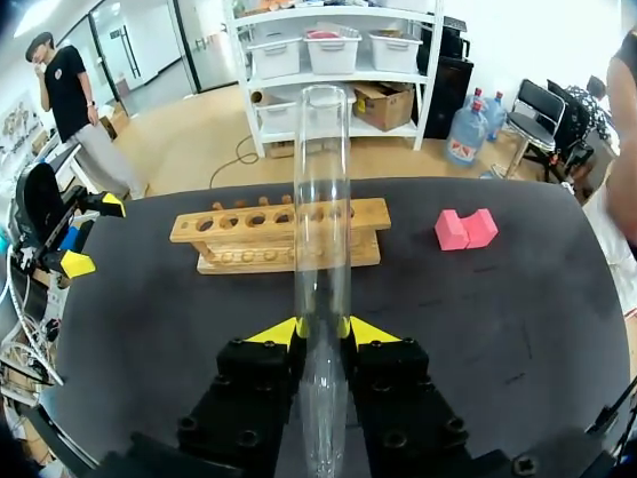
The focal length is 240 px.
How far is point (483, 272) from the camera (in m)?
0.285
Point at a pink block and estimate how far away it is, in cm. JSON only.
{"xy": [451, 231], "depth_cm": 28.2}
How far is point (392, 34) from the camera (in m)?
1.049
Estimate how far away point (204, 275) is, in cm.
29.5
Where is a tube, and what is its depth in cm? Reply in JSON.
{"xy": [324, 142], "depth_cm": 9.7}
